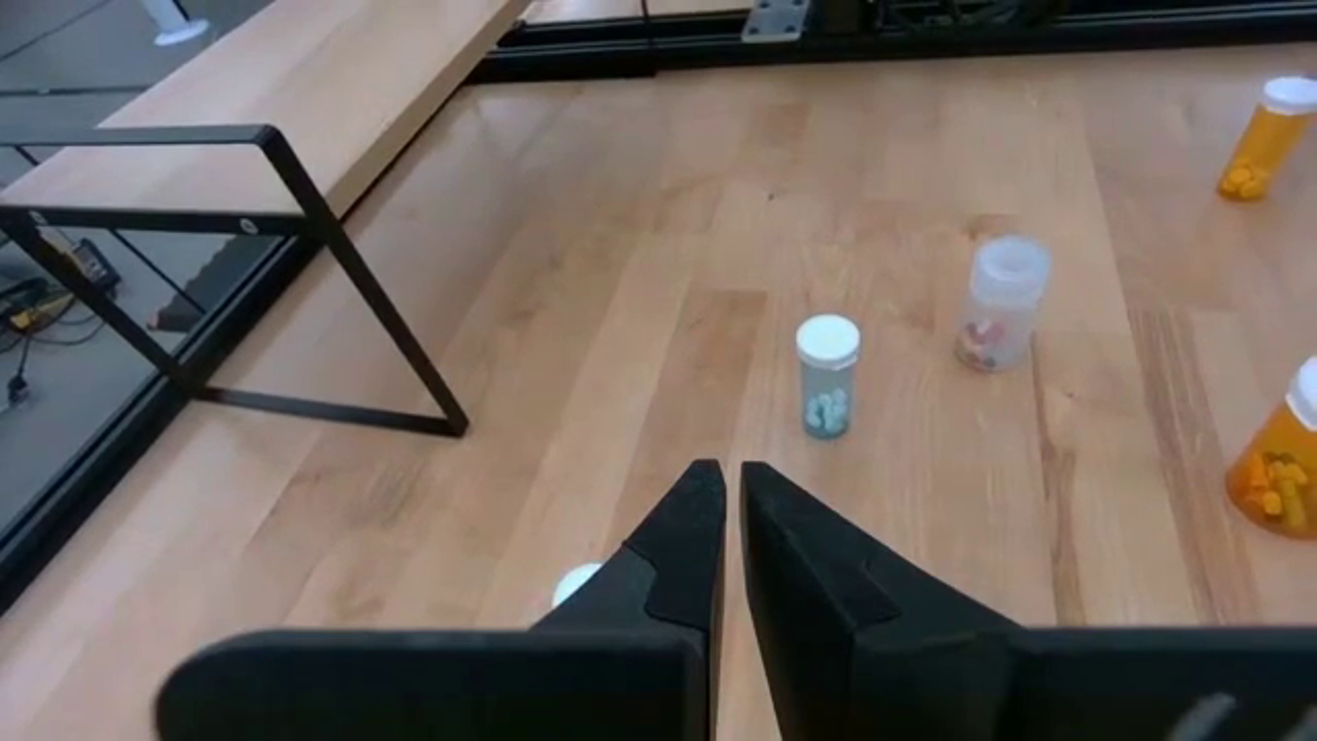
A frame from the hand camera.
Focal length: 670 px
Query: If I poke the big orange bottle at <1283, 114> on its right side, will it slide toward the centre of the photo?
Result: yes
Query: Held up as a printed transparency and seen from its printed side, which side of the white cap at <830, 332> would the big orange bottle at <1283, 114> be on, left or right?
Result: right
